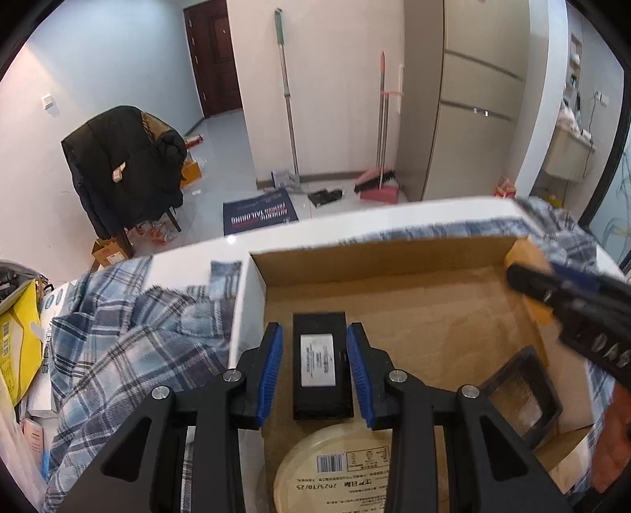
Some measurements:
further back: the barcode label at pixel column 339, row 471 or the white label at pixel column 321, row 366: The white label.
far object point column 388, row 182 vs point column 426, row 158: Point column 388, row 182.
nearer to lens (point column 155, row 265 / point column 346, row 415): Point column 346, row 415.
